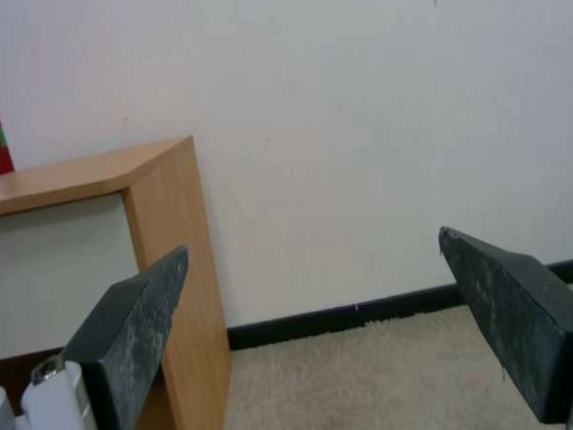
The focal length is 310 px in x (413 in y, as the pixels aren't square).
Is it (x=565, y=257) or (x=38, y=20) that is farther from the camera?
(x=565, y=257)

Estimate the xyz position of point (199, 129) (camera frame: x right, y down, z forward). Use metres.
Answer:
(-0.202, -0.150, 0.733)

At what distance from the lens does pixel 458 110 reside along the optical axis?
2.505ft

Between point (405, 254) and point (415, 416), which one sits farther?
point (405, 254)

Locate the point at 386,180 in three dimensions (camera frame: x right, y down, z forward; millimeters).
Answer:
(256, -66, 796)

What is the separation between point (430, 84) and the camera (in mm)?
743

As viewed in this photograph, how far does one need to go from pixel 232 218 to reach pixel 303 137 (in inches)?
9.26

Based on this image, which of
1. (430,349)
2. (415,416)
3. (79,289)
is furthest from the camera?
(430,349)

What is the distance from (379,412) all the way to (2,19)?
995 mm

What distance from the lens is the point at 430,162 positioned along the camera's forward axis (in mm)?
792

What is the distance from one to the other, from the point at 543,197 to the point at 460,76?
0.365 metres

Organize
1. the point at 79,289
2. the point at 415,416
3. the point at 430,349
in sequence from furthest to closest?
the point at 430,349 > the point at 415,416 > the point at 79,289

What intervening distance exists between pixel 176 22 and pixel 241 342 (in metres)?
0.619

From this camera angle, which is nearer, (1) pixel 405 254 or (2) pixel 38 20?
(2) pixel 38 20

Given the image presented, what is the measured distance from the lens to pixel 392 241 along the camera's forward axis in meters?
0.842

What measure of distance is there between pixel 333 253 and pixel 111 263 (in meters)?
0.554

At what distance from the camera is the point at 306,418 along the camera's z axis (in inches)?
25.79

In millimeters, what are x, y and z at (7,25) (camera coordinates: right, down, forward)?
(-583, -296, 656)

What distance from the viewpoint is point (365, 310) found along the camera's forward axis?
883 millimetres

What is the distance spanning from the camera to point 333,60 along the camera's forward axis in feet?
2.350

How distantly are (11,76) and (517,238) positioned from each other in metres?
1.291

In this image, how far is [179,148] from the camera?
60.9 centimetres

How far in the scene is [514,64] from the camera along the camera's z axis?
29.28 inches
